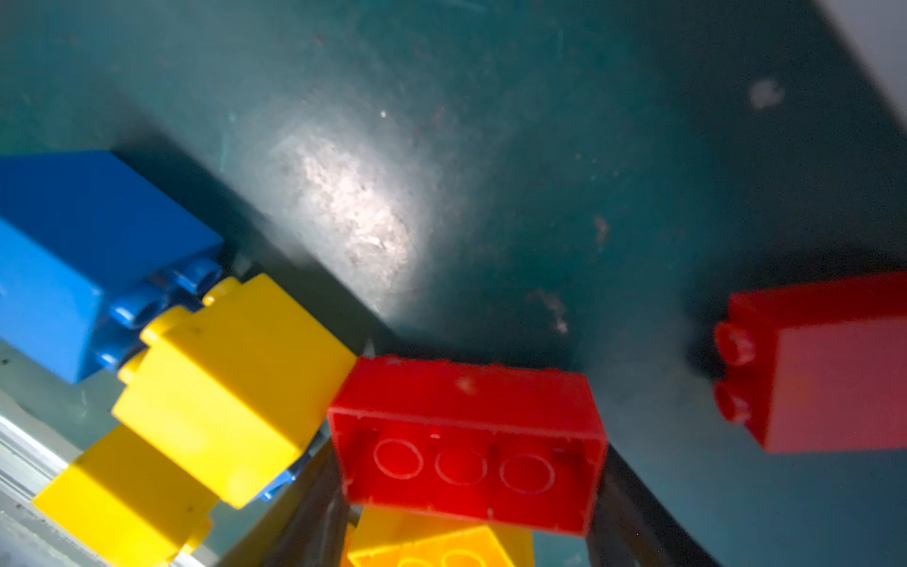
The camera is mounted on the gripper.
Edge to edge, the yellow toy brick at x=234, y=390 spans 43 millimetres.
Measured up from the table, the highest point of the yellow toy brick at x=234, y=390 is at 32 millimetres.
